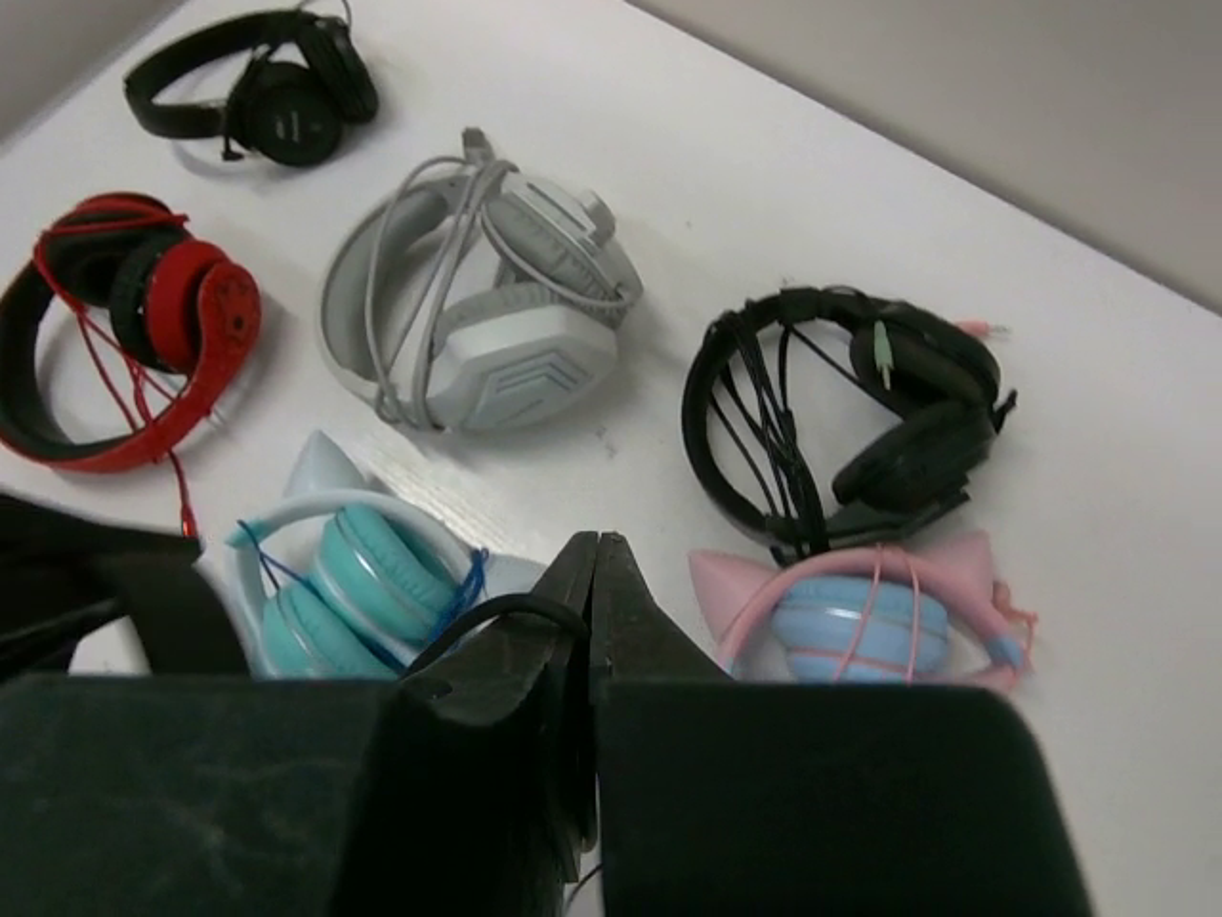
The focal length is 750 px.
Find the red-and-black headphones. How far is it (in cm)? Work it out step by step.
Position in the image: (121, 256)
Edge pixels: (35, 459), (186, 232)
Apparent size = sqrt((186 - 35)^2 + (459 - 232)^2) = 273 px
Real size: about 17.2 cm
Distance = focal length * real size / apparent size = 750 * 17.2 / 273 = 47.3 cm
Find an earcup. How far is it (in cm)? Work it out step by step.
Position in the image: (375, 572)
Edge pixels: (320, 540), (438, 618)
Apparent size = sqrt((438 - 320)^2 + (618 - 540)^2) = 141 px
Real size: about 7.6 cm
Distance = focal length * real size / apparent size = 750 * 7.6 / 141 = 40.4 cm
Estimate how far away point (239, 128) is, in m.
0.53
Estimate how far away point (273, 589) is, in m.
0.44
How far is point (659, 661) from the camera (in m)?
0.08
